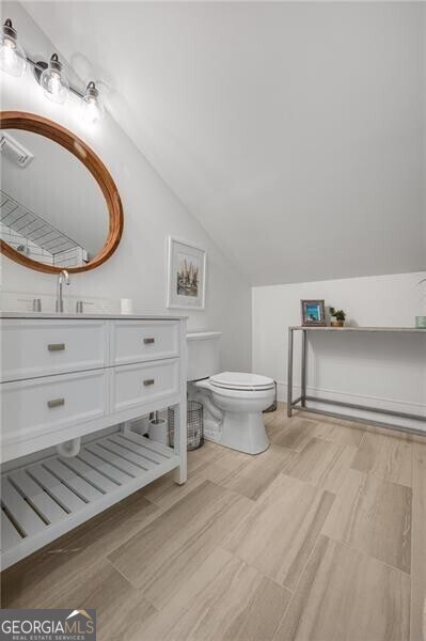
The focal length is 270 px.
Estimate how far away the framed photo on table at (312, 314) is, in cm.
234.0
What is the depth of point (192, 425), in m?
1.815
